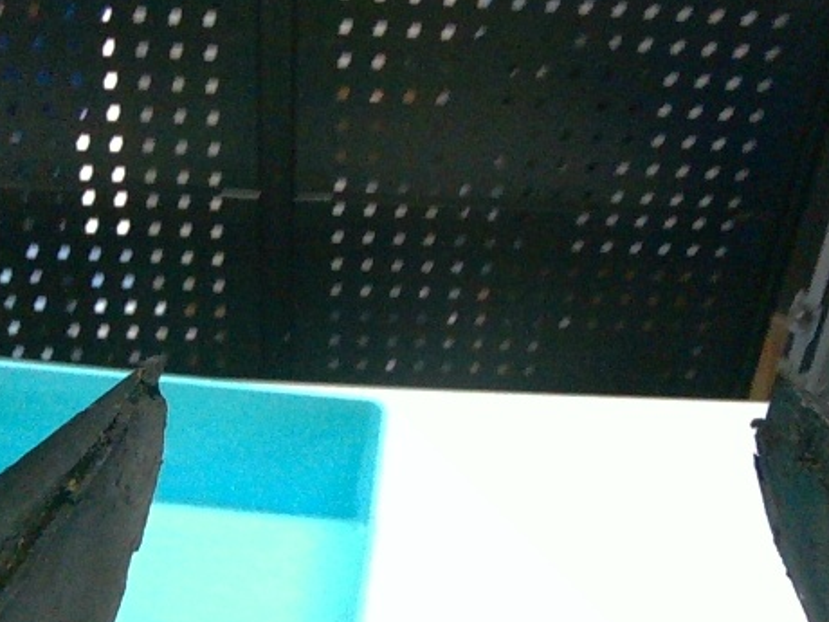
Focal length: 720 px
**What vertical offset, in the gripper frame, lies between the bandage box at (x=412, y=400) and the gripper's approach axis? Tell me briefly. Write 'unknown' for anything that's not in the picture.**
unknown

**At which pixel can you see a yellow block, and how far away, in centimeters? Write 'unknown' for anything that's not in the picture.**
unknown

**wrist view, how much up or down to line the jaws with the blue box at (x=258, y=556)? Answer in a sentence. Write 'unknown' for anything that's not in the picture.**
In tool coordinates, the vertical delta from the gripper's pointing axis to the blue box at (x=258, y=556) is 32cm down.

